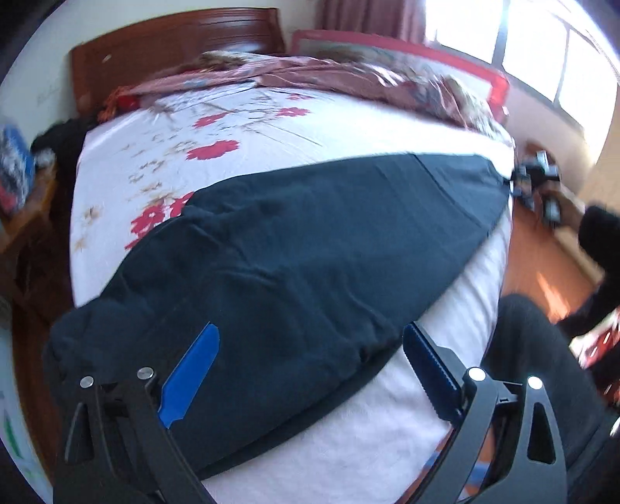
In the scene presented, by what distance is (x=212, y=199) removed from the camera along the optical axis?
0.23m

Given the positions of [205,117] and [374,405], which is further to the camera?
[205,117]

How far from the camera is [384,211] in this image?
26.6 centimetres

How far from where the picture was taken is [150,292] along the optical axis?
0.16m

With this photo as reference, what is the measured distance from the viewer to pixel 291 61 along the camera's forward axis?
33.22 inches

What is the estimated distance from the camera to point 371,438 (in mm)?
133

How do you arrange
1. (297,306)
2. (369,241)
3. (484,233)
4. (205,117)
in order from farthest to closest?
(205,117) > (484,233) > (369,241) > (297,306)

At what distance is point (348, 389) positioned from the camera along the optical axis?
0.15m

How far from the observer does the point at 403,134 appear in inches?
20.28

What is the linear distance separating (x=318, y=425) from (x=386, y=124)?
0.67 m

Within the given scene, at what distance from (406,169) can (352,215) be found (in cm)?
16.3

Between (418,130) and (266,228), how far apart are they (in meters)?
0.61

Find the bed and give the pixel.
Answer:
(349,446)

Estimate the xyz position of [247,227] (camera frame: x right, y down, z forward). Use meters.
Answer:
(-0.056, -0.030, 0.209)

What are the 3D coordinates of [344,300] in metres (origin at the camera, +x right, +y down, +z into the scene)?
(0.028, 0.032, 0.190)

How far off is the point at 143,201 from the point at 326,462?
1.207ft

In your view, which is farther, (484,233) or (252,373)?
(484,233)

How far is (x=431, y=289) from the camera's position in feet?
0.69
